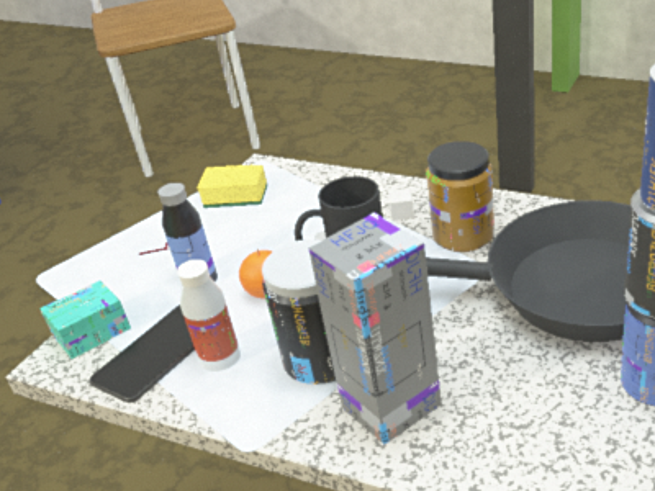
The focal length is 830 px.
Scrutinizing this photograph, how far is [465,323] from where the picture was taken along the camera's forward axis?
3.048 feet

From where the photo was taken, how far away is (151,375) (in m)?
0.932

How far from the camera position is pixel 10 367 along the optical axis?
2.228 meters

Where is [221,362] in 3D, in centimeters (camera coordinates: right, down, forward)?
(-11.4, 12.9, 92.6)

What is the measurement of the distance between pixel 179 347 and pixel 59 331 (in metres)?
0.131

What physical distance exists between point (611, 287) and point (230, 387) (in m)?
0.447

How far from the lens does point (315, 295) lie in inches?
32.27

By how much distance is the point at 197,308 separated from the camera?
34.73 inches

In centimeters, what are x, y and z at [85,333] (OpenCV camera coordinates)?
(-27.3, 10.1, 98.6)

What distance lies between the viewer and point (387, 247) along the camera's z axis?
719 mm

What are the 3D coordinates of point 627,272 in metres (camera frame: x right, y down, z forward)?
(0.275, 0.024, 0.730)

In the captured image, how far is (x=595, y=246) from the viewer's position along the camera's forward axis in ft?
3.281

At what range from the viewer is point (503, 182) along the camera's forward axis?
2.542 meters

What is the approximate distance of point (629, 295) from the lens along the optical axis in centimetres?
73.7
